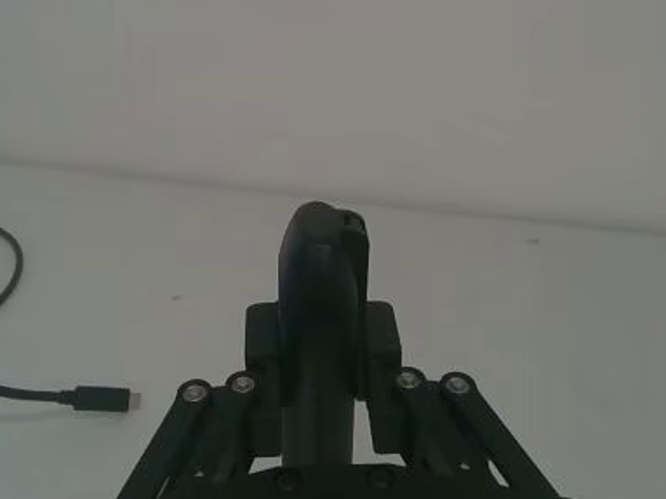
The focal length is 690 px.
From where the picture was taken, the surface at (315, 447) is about 16.2 centimetres away.
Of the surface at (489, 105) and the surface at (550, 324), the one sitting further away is the surface at (489, 105).
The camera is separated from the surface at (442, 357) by 41.9 centimetres.
